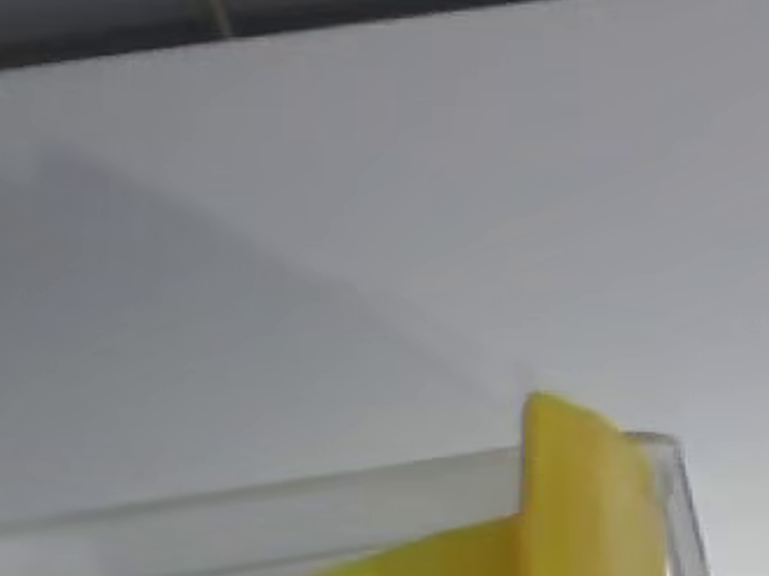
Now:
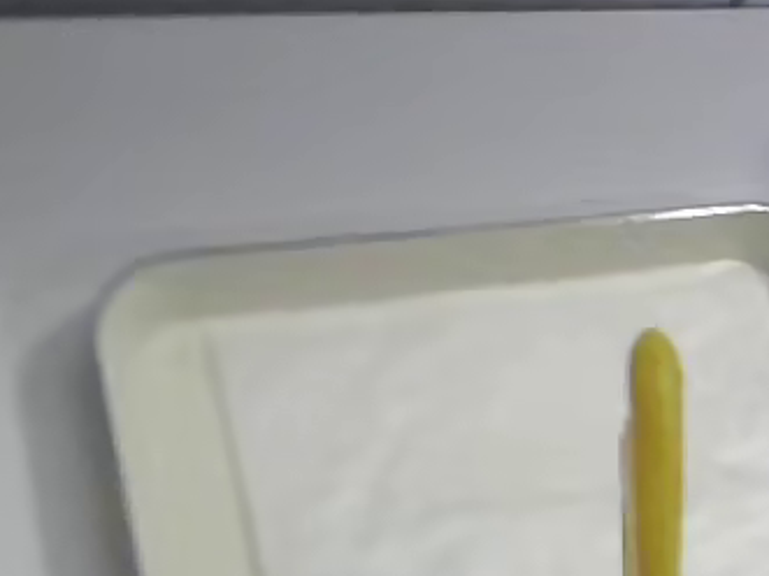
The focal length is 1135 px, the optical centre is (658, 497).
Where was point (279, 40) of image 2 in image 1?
out of view
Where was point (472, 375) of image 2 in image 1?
out of view
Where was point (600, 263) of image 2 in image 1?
out of view
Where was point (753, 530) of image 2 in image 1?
out of view
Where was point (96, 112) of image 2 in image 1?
out of view
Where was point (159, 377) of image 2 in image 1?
out of view
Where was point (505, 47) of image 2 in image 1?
out of view
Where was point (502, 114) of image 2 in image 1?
out of view
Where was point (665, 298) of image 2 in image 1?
out of view
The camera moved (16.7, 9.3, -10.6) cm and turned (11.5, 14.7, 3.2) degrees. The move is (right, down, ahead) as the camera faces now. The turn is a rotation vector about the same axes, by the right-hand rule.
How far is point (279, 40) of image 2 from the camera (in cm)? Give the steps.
Match in image 1: out of view, so can't triangulate
Estimated depth ≈ 40.4 cm
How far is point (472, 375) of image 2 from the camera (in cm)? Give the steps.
Match in image 1: out of view, so can't triangulate
Estimated depth ≈ 37.9 cm
